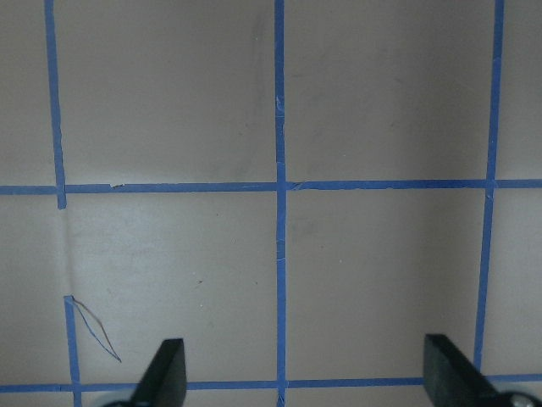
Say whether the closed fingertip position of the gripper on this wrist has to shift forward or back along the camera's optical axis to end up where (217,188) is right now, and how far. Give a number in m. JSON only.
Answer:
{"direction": "forward", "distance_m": 0.282}

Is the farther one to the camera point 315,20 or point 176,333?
point 176,333

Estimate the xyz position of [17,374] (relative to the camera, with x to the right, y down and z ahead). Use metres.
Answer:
(-0.305, 0.204, 0.466)

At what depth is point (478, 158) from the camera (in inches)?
17.44

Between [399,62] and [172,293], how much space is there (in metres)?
0.363

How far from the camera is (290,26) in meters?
0.420

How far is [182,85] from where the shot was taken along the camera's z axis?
1.397 feet

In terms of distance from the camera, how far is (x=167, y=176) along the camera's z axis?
0.439 m

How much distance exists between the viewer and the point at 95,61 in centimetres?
42.1

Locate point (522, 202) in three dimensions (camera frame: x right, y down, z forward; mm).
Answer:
(286, -2, 451)

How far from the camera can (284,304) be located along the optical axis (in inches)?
18.17

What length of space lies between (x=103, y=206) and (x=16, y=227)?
0.102 metres

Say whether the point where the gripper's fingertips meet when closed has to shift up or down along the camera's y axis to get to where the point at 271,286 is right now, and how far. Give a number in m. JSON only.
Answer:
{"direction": "down", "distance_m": 0.038}

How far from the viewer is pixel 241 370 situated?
1.547 ft

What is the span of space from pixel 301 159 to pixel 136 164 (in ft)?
0.598

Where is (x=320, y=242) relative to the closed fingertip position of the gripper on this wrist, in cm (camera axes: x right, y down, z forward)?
(4.3, -1.2, 29.2)

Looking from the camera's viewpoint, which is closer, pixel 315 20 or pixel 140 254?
pixel 315 20

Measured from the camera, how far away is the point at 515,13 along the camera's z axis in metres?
0.423

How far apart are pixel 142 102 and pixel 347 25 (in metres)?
0.235

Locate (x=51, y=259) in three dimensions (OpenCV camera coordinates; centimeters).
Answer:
(-25.3, 6.3, 44.8)

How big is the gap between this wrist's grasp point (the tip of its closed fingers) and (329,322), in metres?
0.321

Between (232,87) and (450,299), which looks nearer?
(232,87)

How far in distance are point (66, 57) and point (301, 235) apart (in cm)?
32.0

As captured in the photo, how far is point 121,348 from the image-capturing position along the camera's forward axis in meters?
0.464

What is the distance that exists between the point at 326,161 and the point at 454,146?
14.4 cm
